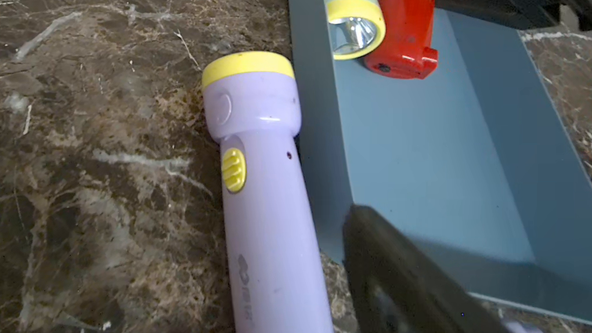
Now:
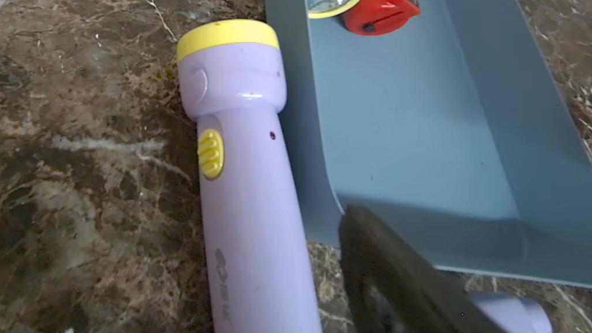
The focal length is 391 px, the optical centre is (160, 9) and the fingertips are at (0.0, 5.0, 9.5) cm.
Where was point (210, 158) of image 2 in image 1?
[233, 174]
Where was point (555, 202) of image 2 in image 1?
[567, 245]
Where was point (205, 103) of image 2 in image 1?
[229, 125]
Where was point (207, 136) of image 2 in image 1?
[231, 154]
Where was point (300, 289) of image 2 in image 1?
[314, 295]
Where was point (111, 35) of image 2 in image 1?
[143, 62]
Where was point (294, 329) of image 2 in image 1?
[309, 329]
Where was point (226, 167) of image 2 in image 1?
[247, 182]
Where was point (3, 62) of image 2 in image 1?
[52, 82]
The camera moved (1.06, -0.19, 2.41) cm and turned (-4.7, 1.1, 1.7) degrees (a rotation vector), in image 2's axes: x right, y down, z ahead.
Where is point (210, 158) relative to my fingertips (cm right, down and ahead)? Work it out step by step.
In image 1: (233, 174)
Lens distortion: small, but non-square pixels can throw off triangulation
Depth ≈ 14.9 cm
Right of the camera ≈ 1.9 cm
Down from the camera ≈ 5.3 cm
Offset = (right, down, depth) - fingertips = (1.9, 5.3, 14.9) - (0.0, 5.0, 9.5) = (1.9, 0.3, 5.4) cm
Between the fingers? no
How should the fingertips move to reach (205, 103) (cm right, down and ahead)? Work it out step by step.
In image 1: (229, 125)
Lens distortion: small
Corrected for the turn = (229, 125) rotated by (4.7, -1.1, -1.7) degrees = (223, 89)
Disparity in x = 223 - 205 = 18 px
Pixels from centre = 223 - 160 = 63 px
Depth = (focal length × move right - pixels from centre × move ahead) / disparity = (391 × 1.06 - 63 × 2.41) / 18 = (414.46 - 151.83) / 18 = 262.63 / 18 = 14.6 cm
Right of the camera ≈ 1.7 cm
Down from the camera ≈ 3.3 cm
Offset = (right, down, depth) - fingertips = (1.7, 3.3, 14.6) - (0.0, 5.0, 9.5) = (1.7, -1.7, 5.1) cm
Between the fingers? no
